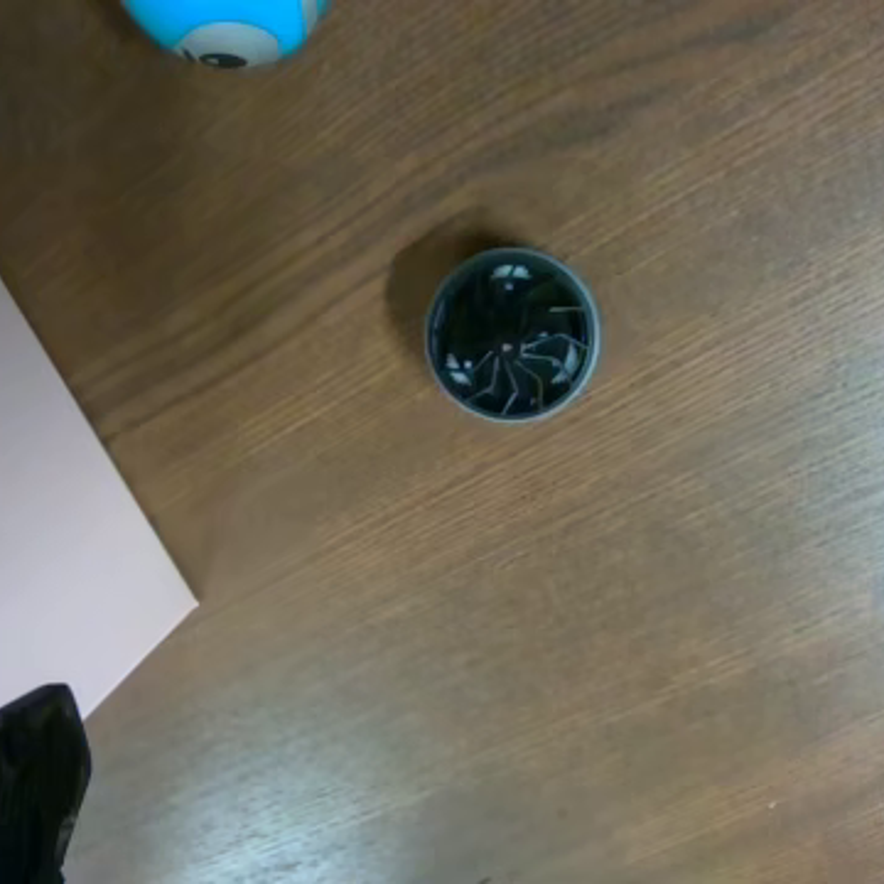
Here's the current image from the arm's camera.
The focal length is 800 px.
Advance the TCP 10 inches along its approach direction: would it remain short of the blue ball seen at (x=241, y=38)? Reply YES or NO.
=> NO.
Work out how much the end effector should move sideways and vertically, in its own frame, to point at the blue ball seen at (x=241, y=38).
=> Left 0.060 meters, then up 0.081 meters.
